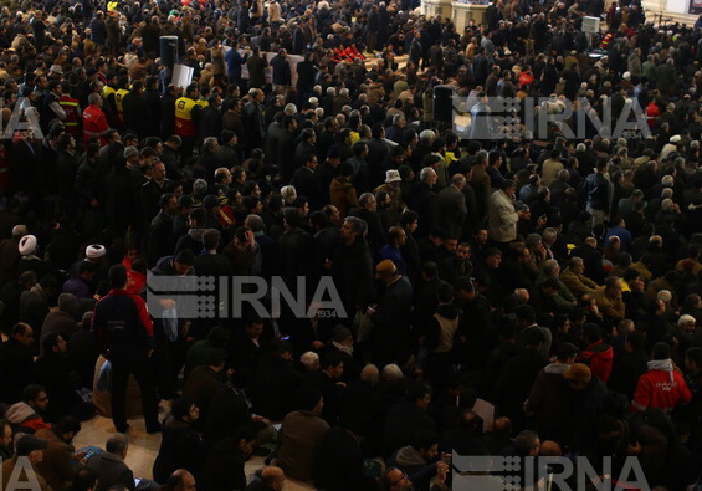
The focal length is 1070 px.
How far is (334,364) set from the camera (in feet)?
21.5

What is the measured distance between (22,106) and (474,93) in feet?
22.2

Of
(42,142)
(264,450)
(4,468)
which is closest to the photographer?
(4,468)

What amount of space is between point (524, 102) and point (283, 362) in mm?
8056

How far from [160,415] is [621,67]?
1218 cm

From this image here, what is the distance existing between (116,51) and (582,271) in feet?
36.1

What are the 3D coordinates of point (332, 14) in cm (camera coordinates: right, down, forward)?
(-35, -436, 2027)

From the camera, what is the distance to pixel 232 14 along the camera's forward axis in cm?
1950

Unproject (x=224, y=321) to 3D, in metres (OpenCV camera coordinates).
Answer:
(-0.88, 0.52, 7.36)

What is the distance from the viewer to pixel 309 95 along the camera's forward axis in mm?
13626

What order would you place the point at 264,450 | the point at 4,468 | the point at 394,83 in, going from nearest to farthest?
1. the point at 4,468
2. the point at 264,450
3. the point at 394,83

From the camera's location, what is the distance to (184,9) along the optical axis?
1965 cm

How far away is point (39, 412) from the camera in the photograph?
593cm

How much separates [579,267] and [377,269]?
1600 mm

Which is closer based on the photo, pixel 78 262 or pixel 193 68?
pixel 78 262

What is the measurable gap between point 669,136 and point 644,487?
7.92 meters

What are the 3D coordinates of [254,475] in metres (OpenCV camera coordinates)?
(-0.56, 1.34, 6.17)

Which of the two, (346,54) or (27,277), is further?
(346,54)

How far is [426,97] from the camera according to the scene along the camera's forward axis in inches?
546

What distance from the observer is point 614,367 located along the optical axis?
6806mm

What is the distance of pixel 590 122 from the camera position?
1352 cm

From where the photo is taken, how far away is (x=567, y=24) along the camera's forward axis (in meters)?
19.1

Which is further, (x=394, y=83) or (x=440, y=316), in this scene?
(x=394, y=83)
